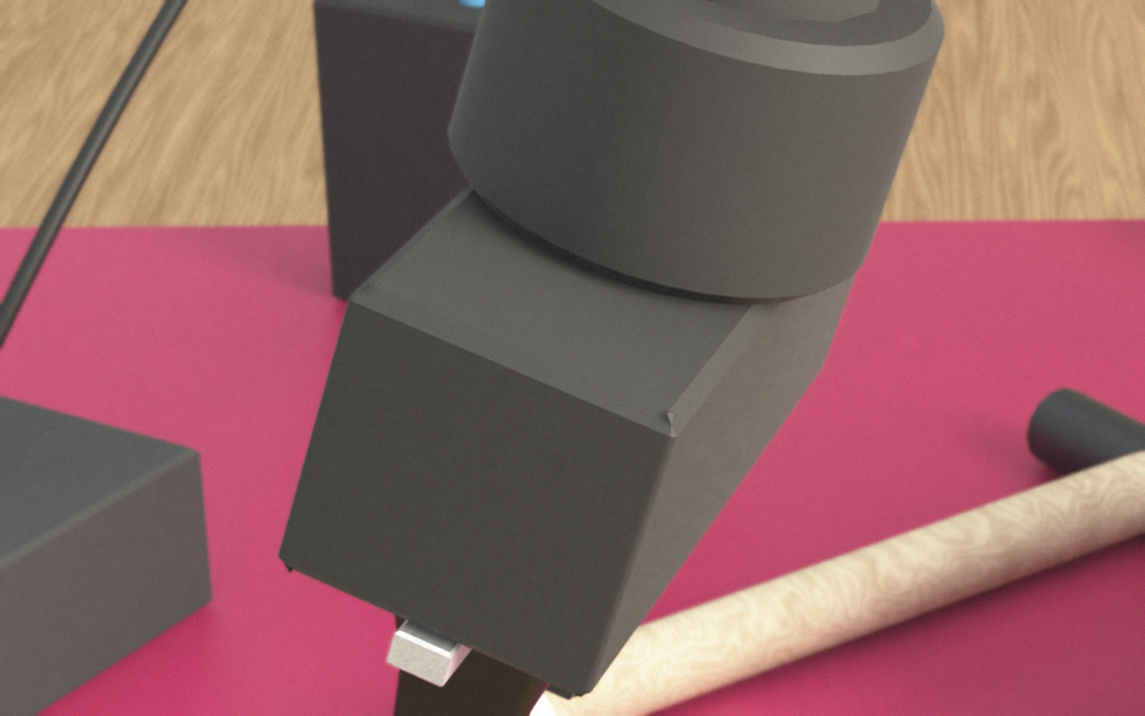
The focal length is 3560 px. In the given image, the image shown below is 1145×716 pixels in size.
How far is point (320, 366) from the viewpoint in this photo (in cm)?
129.2

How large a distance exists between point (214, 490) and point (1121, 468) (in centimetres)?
30.3

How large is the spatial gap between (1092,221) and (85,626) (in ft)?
1.62

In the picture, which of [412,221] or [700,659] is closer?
[700,659]

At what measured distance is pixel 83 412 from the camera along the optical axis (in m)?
1.26

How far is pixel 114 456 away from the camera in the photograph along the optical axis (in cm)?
109.8

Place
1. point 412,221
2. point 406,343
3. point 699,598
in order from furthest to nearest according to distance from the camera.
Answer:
point 412,221, point 699,598, point 406,343

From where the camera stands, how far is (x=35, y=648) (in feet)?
3.46

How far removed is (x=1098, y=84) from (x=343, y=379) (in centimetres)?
316.7

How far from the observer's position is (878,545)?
1.09 m

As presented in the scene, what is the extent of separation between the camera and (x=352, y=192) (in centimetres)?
132.2

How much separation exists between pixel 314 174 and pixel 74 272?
2.07m

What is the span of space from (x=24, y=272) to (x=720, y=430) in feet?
1.95

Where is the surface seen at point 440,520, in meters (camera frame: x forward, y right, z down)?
(0.502, -0.019, 0.023)

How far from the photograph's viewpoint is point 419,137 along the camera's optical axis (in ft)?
4.24

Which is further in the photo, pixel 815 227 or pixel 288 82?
pixel 288 82

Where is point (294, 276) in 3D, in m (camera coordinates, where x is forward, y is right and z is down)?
(1.371, -0.107, -0.032)

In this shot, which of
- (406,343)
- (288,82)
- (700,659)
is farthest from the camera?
(288,82)

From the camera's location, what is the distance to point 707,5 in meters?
0.50

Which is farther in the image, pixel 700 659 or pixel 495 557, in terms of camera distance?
pixel 700 659

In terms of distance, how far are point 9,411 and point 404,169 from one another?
0.23 metres

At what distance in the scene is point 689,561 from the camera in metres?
1.14

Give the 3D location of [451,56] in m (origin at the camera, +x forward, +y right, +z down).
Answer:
(1.271, -0.043, -0.108)
